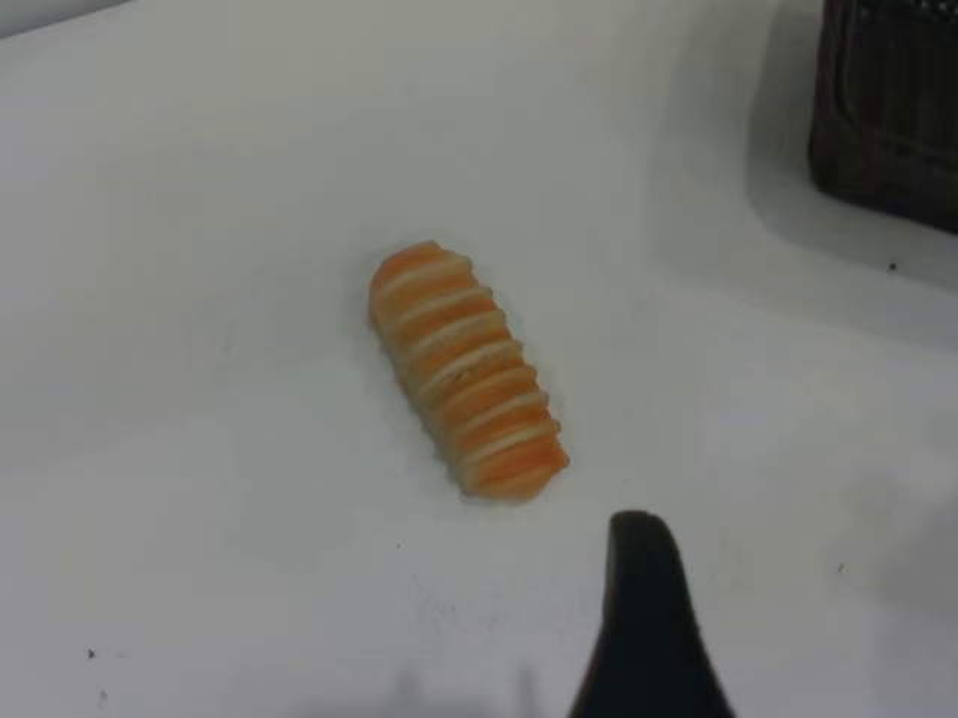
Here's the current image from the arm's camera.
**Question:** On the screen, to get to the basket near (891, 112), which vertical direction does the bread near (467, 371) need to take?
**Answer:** up

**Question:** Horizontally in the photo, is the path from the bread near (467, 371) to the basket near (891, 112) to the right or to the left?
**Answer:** right

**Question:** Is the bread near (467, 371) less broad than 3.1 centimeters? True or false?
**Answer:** false

